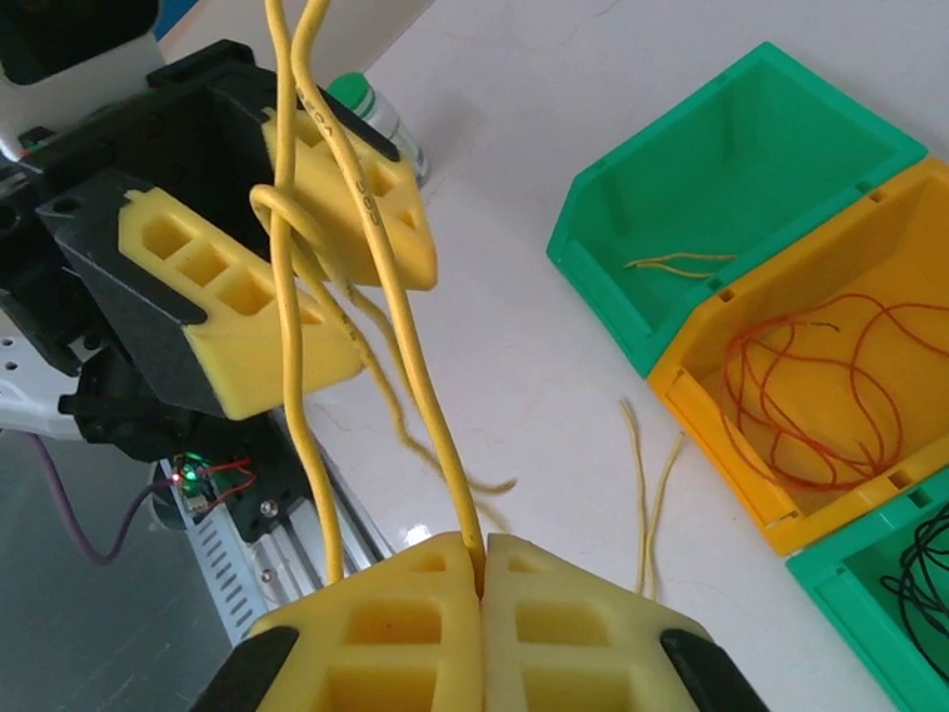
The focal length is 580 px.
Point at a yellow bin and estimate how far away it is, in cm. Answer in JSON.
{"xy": [881, 251], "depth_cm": 33.4}
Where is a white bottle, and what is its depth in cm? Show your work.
Position in the image: (350, 89)
Endpoints: (340, 77), (428, 167)
Apparent size = sqrt((428 - 340)^2 + (167 - 77)^2) = 126 px
Real size ≈ 10.6 cm
Depth = focal length * real size / apparent size = 580 * 10.6 / 126 = 48.8 cm
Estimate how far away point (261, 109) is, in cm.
16.3
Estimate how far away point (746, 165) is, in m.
0.408
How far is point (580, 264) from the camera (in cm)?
38.9
